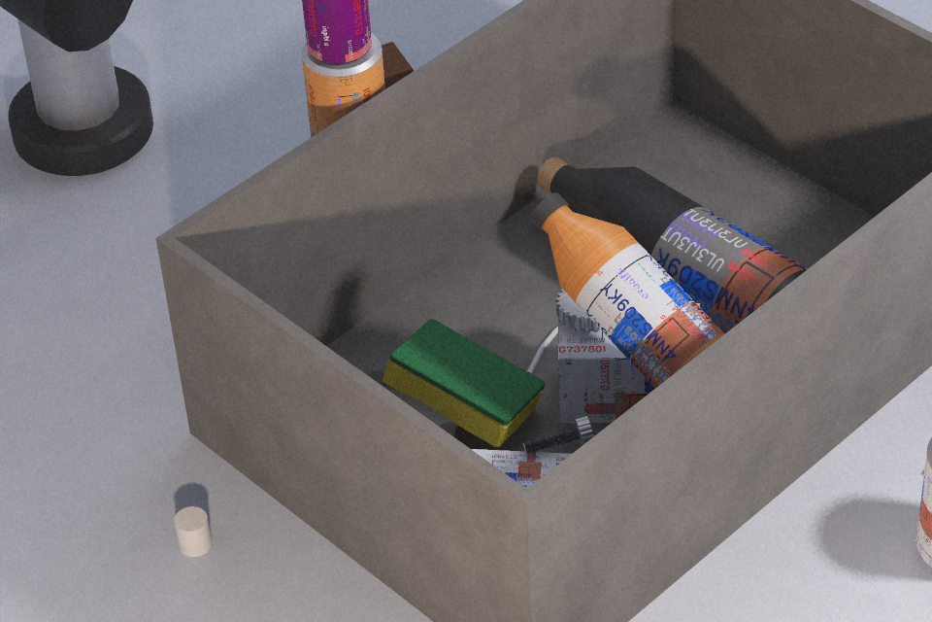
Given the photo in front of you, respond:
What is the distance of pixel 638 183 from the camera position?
2138 millimetres

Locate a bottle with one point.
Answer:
[624, 292]

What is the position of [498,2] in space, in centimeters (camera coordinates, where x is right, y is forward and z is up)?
(3.2, 248.5, 30.7)

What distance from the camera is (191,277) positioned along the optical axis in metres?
1.916

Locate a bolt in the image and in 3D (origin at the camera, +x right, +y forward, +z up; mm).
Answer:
[564, 437], at (77, 1948, -99)

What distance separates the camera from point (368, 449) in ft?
6.066

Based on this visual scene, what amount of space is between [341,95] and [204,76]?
412mm

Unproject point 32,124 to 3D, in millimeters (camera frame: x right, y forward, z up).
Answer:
(-403, 2324, 173)

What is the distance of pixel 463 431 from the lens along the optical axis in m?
2.063

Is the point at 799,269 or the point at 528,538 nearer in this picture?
the point at 528,538

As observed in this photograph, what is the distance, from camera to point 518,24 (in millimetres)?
2118

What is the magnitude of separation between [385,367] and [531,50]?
0.301 m

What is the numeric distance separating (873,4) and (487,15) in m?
0.493

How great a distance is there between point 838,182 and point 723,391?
0.457 meters

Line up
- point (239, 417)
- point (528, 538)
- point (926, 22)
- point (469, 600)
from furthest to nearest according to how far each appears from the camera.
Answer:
point (926, 22) → point (239, 417) → point (469, 600) → point (528, 538)

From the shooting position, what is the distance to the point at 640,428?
1.778 metres

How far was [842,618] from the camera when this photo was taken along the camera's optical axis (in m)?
1.909

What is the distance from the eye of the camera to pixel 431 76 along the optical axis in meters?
2.064

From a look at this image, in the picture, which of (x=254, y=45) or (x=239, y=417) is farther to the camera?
(x=254, y=45)
